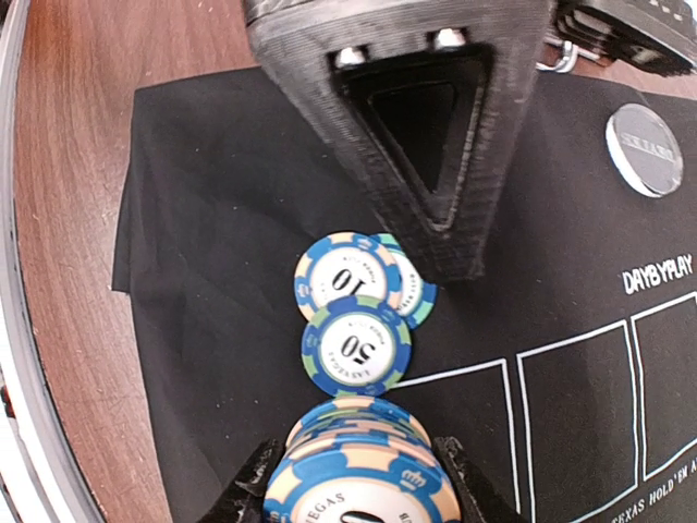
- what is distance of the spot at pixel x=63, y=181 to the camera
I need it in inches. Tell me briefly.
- The depth is 5.5 inches.
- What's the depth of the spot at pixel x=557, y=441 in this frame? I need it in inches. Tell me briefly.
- Close to 5.4 inches.
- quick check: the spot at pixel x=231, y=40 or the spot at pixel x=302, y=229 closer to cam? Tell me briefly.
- The spot at pixel x=302, y=229, it seems.
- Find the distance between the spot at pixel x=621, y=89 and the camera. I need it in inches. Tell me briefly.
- I'd say 7.4 inches.
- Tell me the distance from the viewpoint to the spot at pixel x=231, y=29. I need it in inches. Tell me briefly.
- Its depth is about 6.6 inches.
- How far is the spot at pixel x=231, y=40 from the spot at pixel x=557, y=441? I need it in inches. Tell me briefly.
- They're about 10.1 inches apart.
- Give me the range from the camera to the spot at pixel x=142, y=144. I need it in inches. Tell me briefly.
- Roughly 5.7 inches.
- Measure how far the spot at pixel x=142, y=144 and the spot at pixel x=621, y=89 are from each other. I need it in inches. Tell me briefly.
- It's about 11.5 inches.
